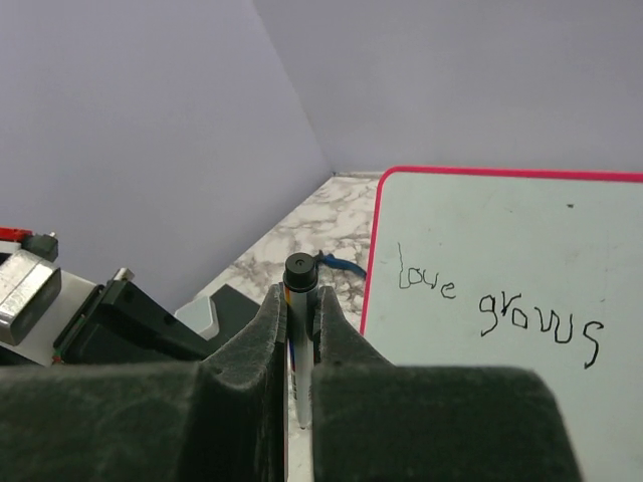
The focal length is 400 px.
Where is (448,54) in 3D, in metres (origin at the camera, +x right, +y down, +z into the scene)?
(0.211, -0.322, 0.664)

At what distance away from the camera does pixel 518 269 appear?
306 millimetres

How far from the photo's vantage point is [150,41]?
741 millimetres

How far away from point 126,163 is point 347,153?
0.52 metres

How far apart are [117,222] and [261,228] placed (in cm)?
33.2

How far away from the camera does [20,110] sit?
628 mm

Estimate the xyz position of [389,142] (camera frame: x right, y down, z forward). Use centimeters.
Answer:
(14.6, -23.1, 89.2)

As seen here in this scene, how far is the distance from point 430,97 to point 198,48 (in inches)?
18.95

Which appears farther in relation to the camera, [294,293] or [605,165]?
[605,165]

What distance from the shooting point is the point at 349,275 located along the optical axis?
27.03 inches

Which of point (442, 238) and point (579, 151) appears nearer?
point (442, 238)

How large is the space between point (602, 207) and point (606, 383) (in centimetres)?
11.9

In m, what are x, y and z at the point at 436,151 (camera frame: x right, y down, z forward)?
(0.233, -0.194, 0.821)

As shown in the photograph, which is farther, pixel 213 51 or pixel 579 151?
pixel 213 51

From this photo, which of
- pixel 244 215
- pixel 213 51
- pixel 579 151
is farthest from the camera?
pixel 244 215

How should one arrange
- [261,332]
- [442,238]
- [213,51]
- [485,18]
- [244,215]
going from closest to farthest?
[261,332], [442,238], [485,18], [213,51], [244,215]

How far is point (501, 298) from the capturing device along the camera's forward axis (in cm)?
31.7

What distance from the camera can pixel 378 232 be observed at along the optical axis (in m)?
0.42

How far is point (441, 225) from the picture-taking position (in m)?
0.36

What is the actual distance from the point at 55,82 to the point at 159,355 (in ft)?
2.03

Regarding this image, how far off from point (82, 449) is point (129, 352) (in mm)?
254

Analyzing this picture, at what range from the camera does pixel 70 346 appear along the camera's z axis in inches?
9.37

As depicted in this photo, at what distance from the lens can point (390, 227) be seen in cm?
40.5
